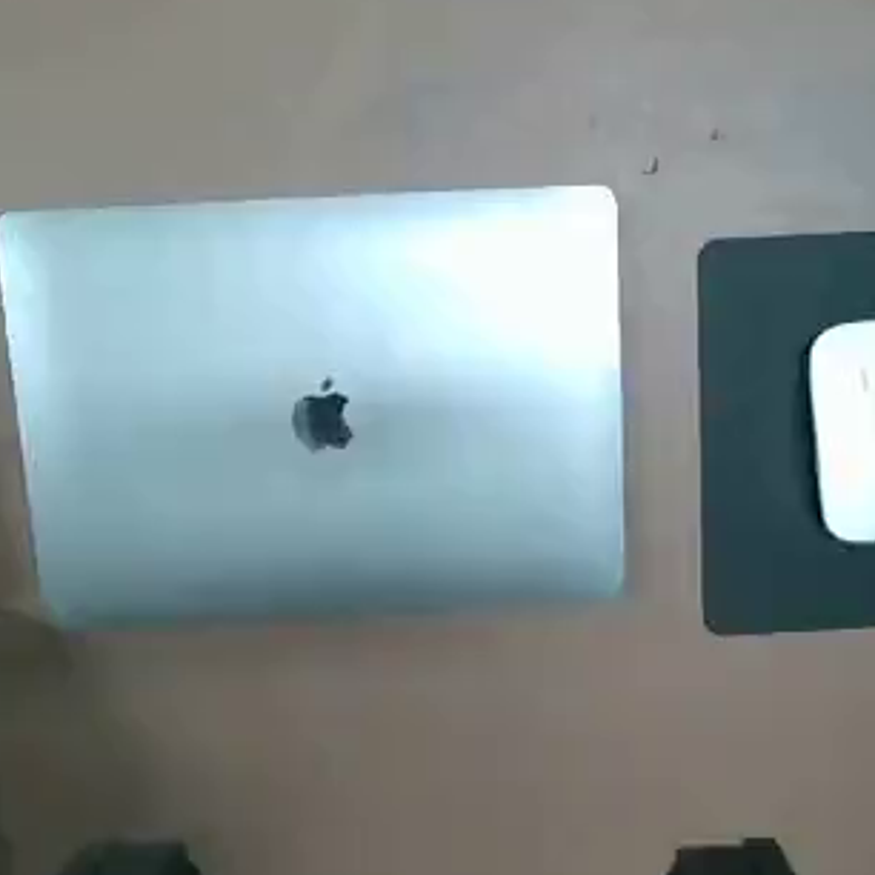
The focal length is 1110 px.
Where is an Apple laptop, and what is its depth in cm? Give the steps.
Position in the image: (341, 404)
Endpoints: (21, 421), (618, 391)
Size in the image = sqrt((618 - 21)^2 + (421 - 391)^2) = 598 px
Actual size: about 30.4 cm
Distance from the camera = focal length * actual size / size in the image = 1110 * 30.4 / 598 = 56.4 cm
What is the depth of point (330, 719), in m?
0.601
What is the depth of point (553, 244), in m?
0.548
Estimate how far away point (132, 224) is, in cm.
54.2
